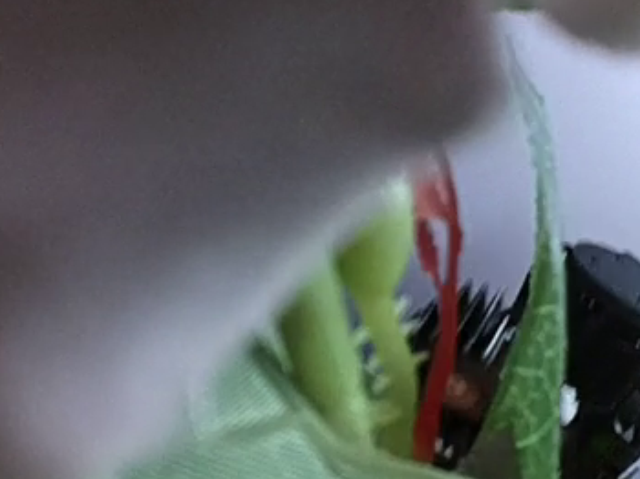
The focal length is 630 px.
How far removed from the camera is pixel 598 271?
24.2 cm

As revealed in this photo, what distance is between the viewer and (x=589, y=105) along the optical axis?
28.55 inches

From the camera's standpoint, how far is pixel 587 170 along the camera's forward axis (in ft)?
2.438

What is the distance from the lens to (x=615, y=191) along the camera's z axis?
73.6 centimetres

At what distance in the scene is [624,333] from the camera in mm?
234

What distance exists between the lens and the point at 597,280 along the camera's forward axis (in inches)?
9.31
